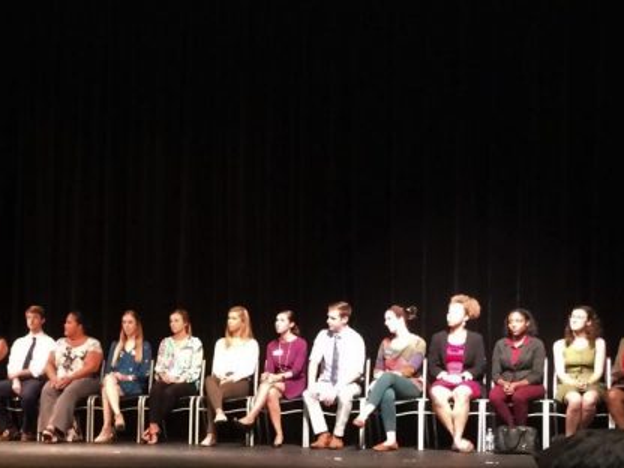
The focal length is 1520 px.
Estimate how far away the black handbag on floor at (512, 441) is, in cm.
807.0
